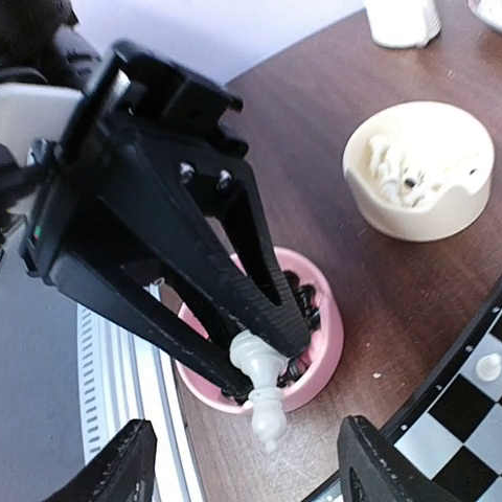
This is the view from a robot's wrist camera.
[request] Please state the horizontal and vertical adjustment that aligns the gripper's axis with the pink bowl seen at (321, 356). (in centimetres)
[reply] Right: 4.7 centimetres, then down: 5.6 centimetres.
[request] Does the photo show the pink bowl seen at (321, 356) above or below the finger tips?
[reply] Above.
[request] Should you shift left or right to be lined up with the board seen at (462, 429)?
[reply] Right.
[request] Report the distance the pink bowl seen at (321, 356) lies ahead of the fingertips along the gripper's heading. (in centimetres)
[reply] 10.1 centimetres.
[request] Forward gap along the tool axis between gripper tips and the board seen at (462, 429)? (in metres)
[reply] 0.043 metres.
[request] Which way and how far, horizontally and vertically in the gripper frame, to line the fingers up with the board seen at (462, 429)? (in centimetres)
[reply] Right: 12.7 centimetres, then down: 7.4 centimetres.
